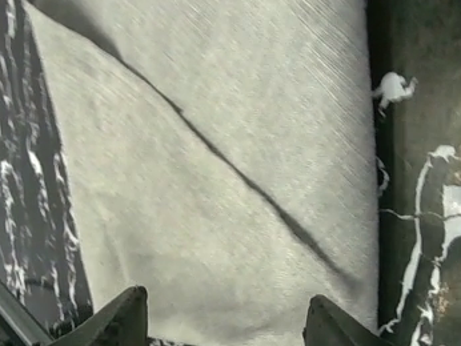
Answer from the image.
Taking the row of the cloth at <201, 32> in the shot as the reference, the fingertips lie below it.
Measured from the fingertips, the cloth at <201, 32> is 6.0 in away.
